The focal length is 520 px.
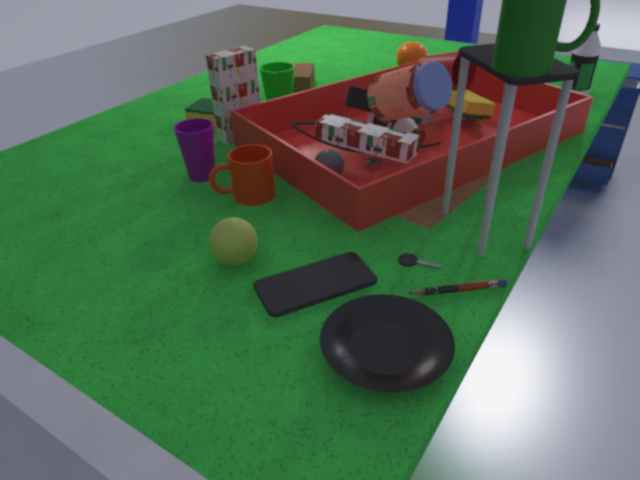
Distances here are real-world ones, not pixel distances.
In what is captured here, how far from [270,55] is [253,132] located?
0.724 metres

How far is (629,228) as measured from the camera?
2311 mm

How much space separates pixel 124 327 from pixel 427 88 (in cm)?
61.4

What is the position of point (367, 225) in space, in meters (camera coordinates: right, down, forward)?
(0.073, -0.022, 0.804)

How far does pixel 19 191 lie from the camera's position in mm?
931

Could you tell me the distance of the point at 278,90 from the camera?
1.164m

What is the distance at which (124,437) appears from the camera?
21.1 centimetres

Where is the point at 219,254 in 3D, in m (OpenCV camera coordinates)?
(-0.136, 0.020, 0.704)

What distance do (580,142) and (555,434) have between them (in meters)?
0.883

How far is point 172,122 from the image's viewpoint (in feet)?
3.861

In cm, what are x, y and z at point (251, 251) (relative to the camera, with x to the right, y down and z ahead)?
(-9.4, 1.6, 71.3)

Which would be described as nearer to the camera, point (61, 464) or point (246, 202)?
point (61, 464)

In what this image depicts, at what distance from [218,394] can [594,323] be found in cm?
168.0

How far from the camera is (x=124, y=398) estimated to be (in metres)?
0.553

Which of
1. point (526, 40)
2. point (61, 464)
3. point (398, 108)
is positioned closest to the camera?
point (61, 464)

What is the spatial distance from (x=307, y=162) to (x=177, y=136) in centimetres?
23.4

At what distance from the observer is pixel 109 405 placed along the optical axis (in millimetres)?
546

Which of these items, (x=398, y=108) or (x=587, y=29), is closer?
(x=587, y=29)

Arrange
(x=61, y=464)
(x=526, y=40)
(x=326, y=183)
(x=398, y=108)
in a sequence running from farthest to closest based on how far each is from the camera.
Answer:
1. (x=398, y=108)
2. (x=326, y=183)
3. (x=526, y=40)
4. (x=61, y=464)

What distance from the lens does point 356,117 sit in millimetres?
1166

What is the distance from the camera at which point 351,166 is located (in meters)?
0.971

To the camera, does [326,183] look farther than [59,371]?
Yes

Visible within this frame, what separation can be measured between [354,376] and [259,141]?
54.9 cm
